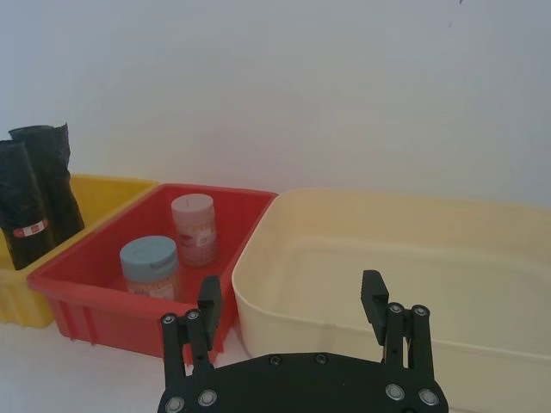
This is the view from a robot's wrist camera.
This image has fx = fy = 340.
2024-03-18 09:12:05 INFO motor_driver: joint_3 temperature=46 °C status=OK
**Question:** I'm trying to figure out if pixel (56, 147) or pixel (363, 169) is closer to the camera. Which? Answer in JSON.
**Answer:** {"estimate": "pixel (56, 147)"}

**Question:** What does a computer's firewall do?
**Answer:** A firewall monitors network traffic and blocks connections that its rules don't allow.

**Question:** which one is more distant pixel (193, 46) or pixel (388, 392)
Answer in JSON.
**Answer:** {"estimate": "pixel (193, 46)"}

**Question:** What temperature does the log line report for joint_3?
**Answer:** The log line reports 46 °C for joint_3.

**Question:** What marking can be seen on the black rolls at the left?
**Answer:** A red and white label

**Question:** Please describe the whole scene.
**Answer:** Three open plastic bins stand side by side on a white surface in front of a plain, pale wall. The yellow one holds black rolls, the red one holds two small lidded containers, and no contents can be seen in the cream one. The open fingers of a black gripper reach in from the bottom of the view.

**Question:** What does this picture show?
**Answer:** A black two-fingered gripper is in front of a row of yellow, red and cream plastic bins against a pale wall.

